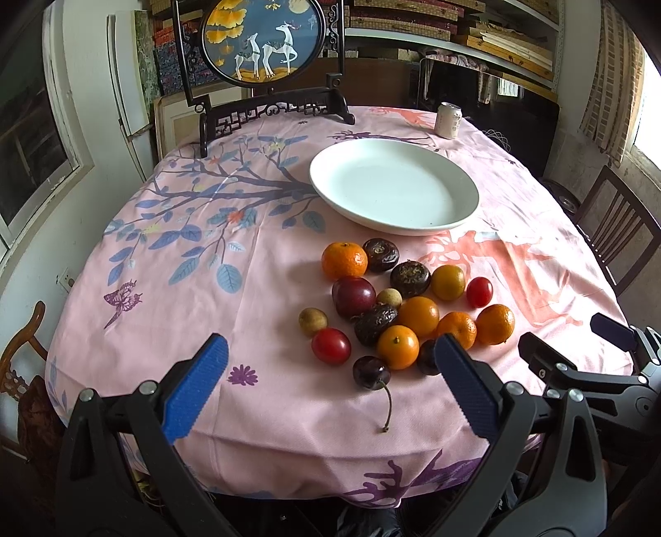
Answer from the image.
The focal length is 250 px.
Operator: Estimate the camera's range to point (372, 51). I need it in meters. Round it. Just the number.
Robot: 1.00
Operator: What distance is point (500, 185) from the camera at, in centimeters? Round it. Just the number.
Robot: 40
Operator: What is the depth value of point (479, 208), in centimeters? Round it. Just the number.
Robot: 35
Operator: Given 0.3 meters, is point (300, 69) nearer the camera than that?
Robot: No.
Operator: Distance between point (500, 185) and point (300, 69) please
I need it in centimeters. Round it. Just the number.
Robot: 53
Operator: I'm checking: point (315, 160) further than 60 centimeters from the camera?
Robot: No.
